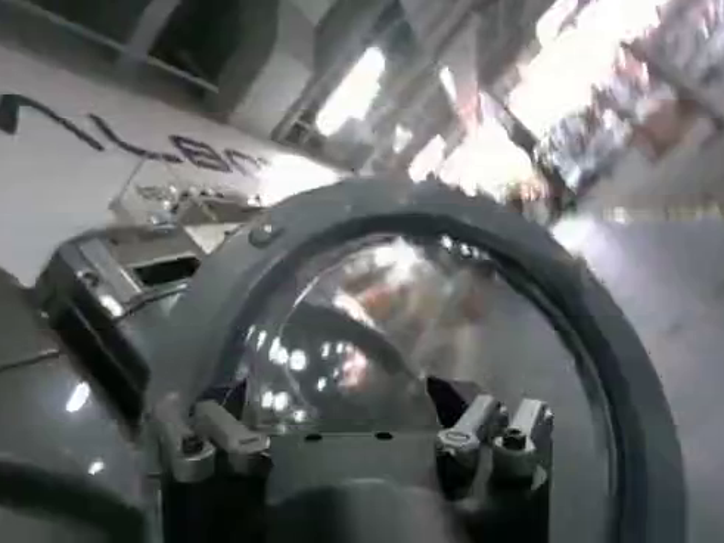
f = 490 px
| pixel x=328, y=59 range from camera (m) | 4.23 |
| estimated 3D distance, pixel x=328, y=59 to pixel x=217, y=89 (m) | 1.00 |
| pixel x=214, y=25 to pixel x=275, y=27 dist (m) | 0.48 |
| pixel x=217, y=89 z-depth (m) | 3.93 |
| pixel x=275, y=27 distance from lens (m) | 3.71 |
